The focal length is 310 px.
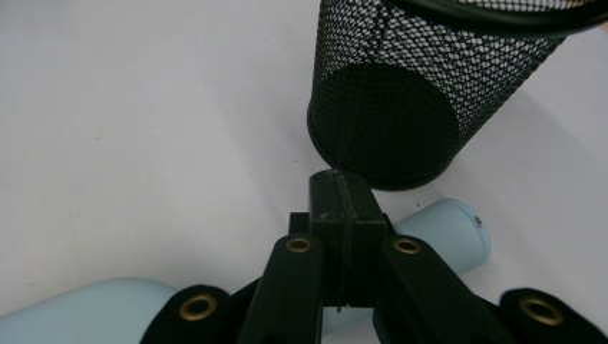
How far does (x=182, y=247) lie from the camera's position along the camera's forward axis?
0.458 feet

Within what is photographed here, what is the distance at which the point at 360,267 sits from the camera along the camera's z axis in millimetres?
75

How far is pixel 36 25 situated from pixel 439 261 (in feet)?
0.875

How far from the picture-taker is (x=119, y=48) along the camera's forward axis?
0.193 m

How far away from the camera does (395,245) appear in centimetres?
6.9

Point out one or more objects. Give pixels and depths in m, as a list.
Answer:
- handle (442, 237): 0.116 m

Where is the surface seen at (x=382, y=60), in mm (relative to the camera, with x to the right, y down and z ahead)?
(23, -33, 92)

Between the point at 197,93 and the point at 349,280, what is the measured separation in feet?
0.473

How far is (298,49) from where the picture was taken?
19.6 centimetres

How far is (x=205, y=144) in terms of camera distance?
0.164 meters

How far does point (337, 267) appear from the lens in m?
0.075

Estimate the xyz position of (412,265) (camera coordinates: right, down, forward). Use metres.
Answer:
(0.022, 0.019, 0.062)

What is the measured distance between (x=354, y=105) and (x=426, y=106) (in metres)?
0.025

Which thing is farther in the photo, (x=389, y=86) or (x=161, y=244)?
(x=161, y=244)

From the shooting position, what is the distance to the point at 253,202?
0.491 ft

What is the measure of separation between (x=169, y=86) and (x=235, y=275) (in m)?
0.115

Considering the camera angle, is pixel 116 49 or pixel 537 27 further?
pixel 116 49

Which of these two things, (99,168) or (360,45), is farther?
(99,168)
